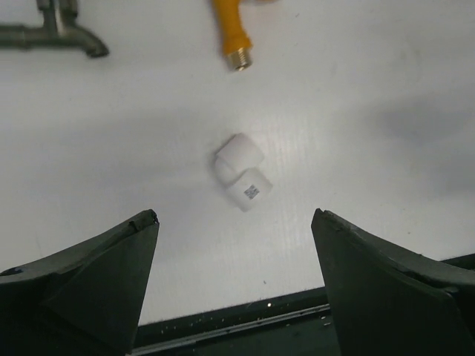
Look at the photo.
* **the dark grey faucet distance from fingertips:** 8.6 inches.
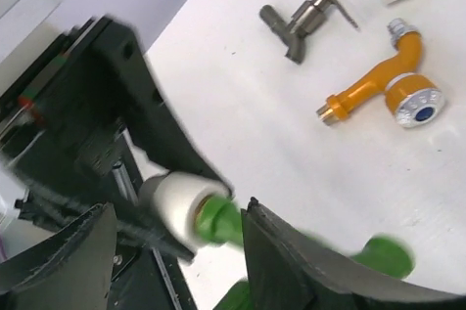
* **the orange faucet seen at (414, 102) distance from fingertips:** 9.8 inches.
